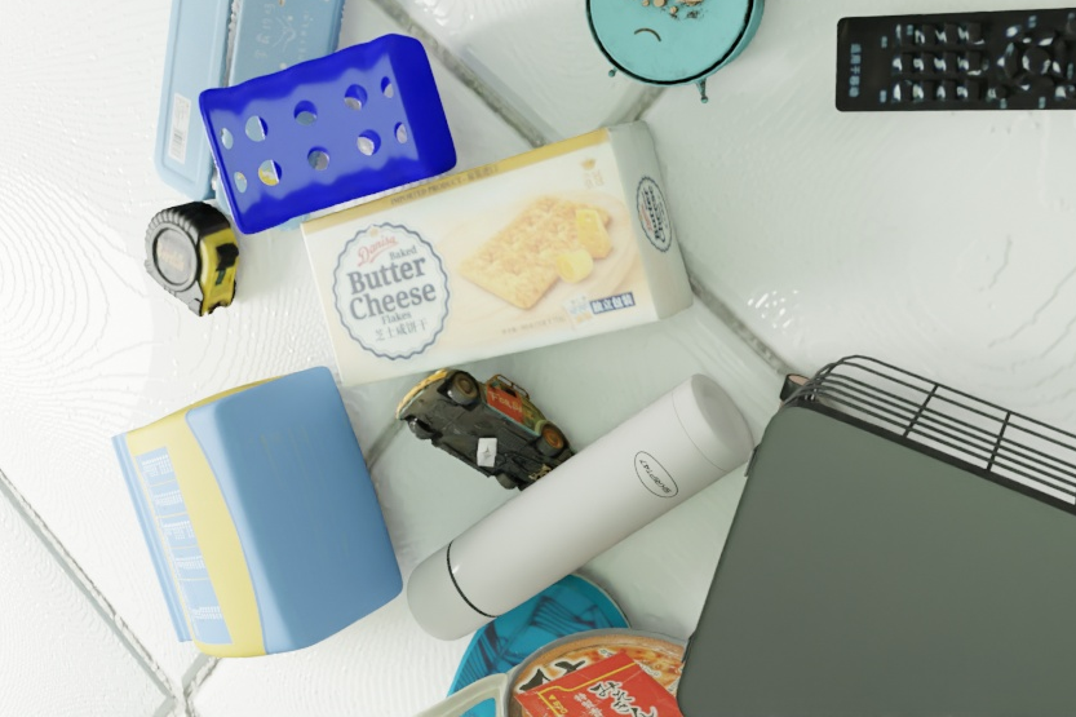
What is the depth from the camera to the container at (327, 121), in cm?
67.1
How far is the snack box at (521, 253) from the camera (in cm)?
66.5
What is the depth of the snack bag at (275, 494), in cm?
76.5
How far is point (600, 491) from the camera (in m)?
0.633
